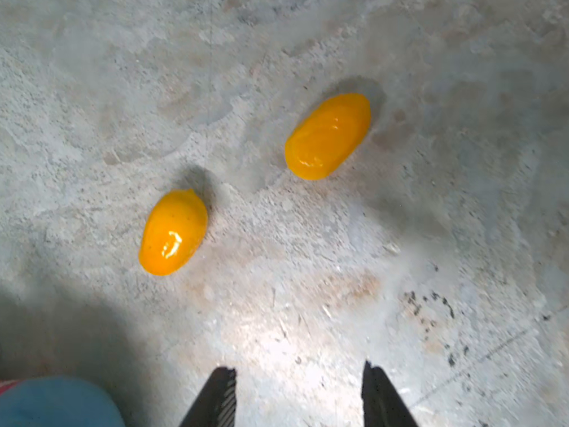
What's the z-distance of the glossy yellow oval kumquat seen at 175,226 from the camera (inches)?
6.2
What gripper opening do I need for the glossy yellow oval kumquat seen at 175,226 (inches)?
0.9
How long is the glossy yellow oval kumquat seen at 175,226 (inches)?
1.5
